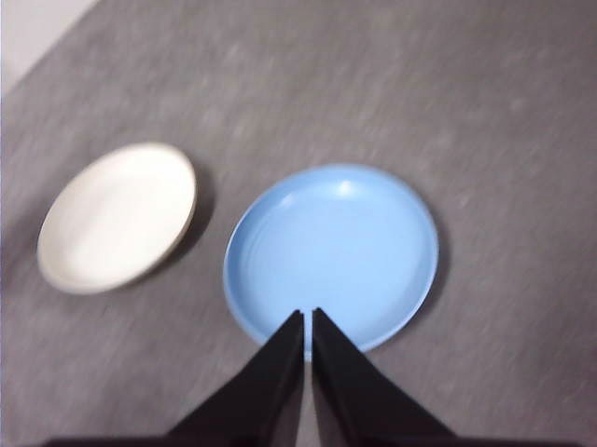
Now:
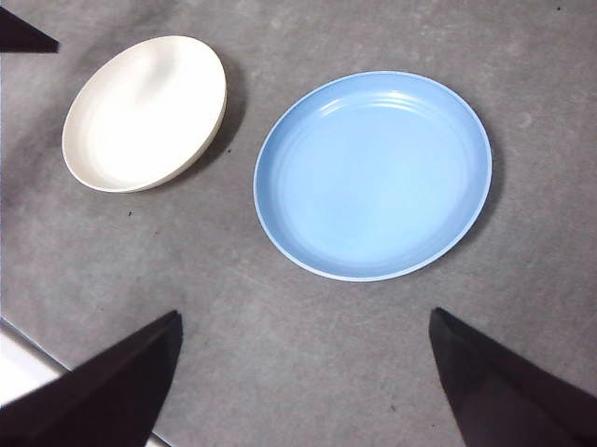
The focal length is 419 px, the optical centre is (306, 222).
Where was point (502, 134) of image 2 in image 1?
[443, 213]
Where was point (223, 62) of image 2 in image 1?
[193, 164]
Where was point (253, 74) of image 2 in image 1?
[220, 174]
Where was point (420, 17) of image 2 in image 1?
[363, 119]
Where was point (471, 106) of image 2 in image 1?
[415, 190]
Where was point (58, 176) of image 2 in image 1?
[31, 281]
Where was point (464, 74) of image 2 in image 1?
[405, 164]
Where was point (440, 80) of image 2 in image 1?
[386, 170]
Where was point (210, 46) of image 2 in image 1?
[181, 150]
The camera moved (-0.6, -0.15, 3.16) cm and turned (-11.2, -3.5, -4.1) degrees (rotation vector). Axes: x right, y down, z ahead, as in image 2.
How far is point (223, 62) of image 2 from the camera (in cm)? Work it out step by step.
Match in image 1: (193, 164)
Lens distortion: small
Corrected for the turn = (193, 164) rotated by (11.2, 3.5, 4.1) degrees = (223, 71)
Disparity in y = 71 - 62 = 9 px, too small to triangulate
Depth by eye ~ 48.8 cm
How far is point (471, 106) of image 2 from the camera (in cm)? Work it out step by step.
Match in image 1: (415, 190)
Lens distortion: small
Corrected for the turn = (415, 190) rotated by (11.2, 3.5, 4.1) degrees = (452, 113)
Disparity in x = 452 - 471 = -19 px
Pixels from centre = 452 - 306 = 146 px
Depth = (focal length * move right - pixels from centre * move ahead) / disparity = (419 * (-0.6) - 146 * 3.16) / (-19) = (-251.4 - 461.36) / (-19) = -712.76 / (-19) = 37.5 cm
